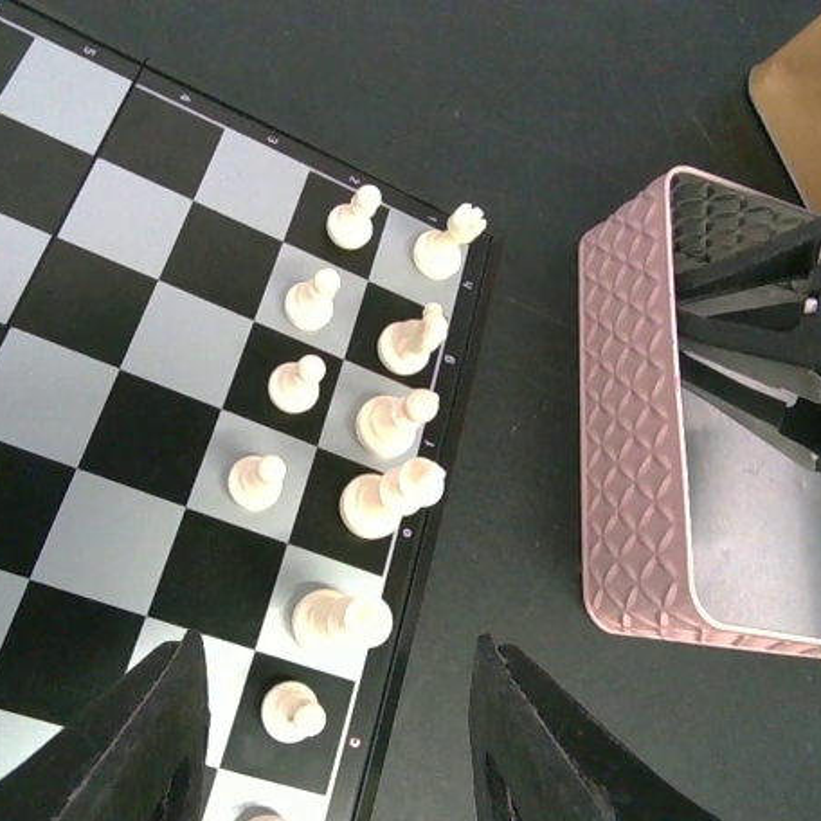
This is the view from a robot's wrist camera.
Measured in the wrist cam image, the board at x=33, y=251's vertical distance from the end effector's aim line is 0.03 meters up.
The lateral offset of the board from the gripper fingertips is 0.09 meters to the left.
The along-axis distance from the fingertips to the board works out to 0.13 meters.
